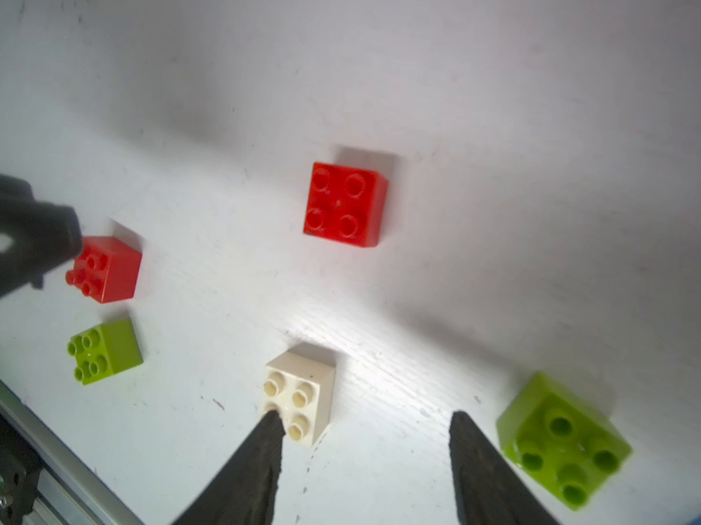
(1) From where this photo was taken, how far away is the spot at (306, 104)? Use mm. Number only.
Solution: 150
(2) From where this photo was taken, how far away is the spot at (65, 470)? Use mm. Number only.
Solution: 244
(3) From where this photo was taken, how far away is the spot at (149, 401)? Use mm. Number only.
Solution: 206
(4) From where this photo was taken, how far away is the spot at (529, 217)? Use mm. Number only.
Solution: 122
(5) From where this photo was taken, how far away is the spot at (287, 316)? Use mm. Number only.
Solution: 164
